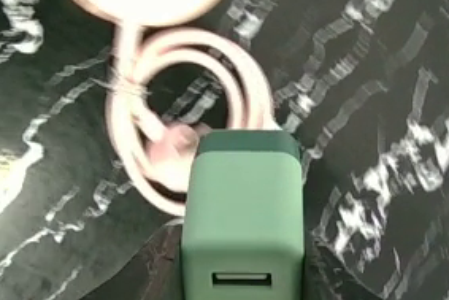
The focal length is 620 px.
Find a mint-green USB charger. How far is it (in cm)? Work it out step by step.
Location: (241, 240)
Endpoints: (181, 248), (303, 248)
Size in the image = 303 - 181 = 122 px
Physical size ~ 2.5 cm
Depth = focal length * physical size / size in the image = 620 * 2.5 / 122 = 12.7 cm
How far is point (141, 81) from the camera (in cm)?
34.5
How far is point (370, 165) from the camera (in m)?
0.452
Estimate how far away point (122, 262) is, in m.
0.378
